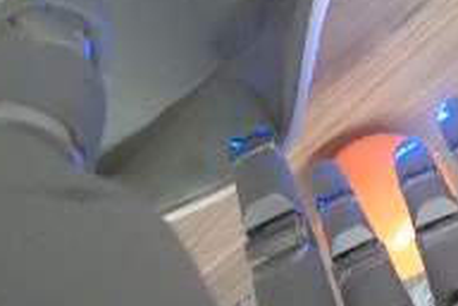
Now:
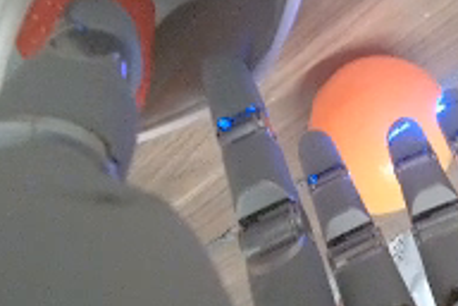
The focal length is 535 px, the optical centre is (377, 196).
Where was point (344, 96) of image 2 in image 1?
[349, 175]
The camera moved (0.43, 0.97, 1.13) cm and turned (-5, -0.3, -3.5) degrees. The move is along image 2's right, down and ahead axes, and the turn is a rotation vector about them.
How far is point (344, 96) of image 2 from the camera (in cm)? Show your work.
Match in image 1: (349, 175)
Lens distortion: small, but non-square pixels can throw off triangulation
Depth by eye ~ 25.1 cm
